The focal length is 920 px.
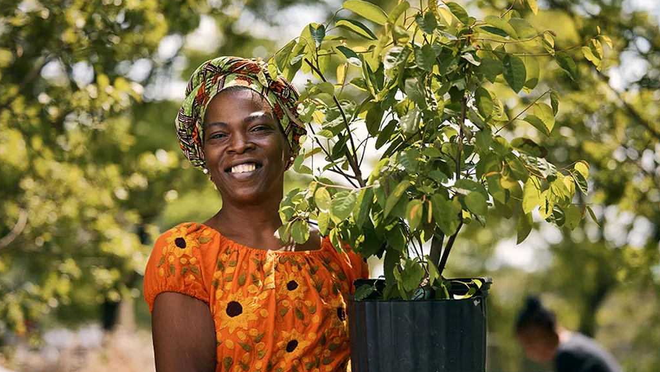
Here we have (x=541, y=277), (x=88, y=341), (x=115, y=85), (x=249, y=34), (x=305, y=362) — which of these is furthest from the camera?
(x=541, y=277)

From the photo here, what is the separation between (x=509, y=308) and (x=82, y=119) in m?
19.7

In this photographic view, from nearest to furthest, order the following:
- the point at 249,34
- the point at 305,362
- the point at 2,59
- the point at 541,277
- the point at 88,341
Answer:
1. the point at 305,362
2. the point at 2,59
3. the point at 249,34
4. the point at 88,341
5. the point at 541,277

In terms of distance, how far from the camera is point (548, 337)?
5891mm

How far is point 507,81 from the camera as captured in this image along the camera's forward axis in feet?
6.25

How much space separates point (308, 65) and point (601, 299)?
17.4 metres

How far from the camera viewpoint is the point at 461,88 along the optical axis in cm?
188

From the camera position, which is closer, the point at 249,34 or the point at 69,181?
the point at 69,181

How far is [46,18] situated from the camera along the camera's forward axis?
429 centimetres

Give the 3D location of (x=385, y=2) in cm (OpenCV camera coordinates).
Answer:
(79, -259, 1299)

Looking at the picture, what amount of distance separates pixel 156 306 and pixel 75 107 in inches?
98.9

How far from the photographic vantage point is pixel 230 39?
8.77 meters

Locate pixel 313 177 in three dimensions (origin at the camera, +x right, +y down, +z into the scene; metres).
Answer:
(-0.03, -0.02, 1.98)

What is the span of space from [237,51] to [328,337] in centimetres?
744

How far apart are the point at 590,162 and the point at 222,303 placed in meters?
3.51

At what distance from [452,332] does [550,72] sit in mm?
4074

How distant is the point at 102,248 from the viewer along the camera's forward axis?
6.13m

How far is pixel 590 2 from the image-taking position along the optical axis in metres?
4.75

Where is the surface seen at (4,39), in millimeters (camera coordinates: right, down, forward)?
(-1563, -706, 4450)

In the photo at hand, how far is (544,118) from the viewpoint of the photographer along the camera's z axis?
2.02m

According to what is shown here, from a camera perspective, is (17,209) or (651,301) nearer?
(17,209)

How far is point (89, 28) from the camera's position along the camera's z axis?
424cm

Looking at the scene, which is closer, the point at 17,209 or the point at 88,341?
the point at 17,209
